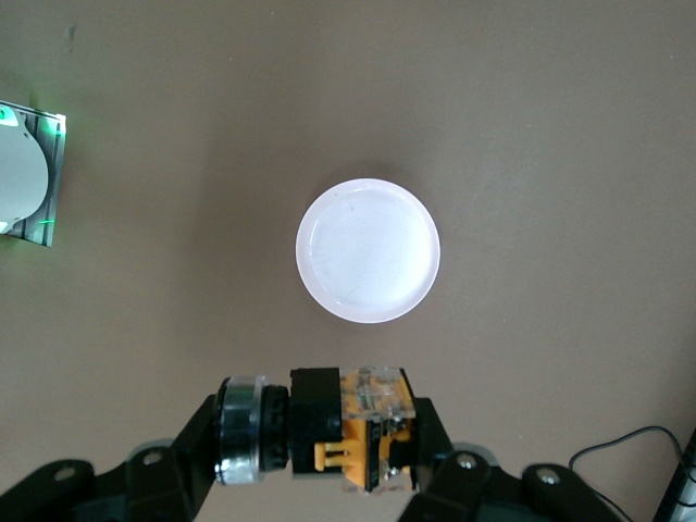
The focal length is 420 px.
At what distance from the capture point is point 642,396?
1.714 ft

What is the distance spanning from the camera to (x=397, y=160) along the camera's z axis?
0.533m

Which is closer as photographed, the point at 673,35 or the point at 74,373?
the point at 673,35

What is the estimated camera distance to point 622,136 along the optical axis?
1.594 ft

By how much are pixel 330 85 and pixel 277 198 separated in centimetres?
16.0

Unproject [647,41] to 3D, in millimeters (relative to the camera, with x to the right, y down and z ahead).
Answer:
(333, -248, 469)

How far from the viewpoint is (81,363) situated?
65.9 centimetres

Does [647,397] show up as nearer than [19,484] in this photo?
No

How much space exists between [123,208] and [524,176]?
1.809 ft

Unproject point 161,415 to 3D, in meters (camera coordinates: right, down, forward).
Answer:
(-0.293, 0.237, 0.647)

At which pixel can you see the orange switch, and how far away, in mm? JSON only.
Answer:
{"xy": [349, 435], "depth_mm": 132}

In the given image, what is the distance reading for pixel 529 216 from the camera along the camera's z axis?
1.693 feet

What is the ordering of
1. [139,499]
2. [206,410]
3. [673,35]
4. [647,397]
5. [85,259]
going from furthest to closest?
[85,259] > [647,397] > [673,35] > [206,410] > [139,499]

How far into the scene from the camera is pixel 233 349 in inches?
23.99

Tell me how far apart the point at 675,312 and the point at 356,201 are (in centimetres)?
41.1

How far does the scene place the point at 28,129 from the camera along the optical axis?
614mm

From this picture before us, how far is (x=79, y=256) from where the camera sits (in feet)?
2.073

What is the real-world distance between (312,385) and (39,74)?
707 mm
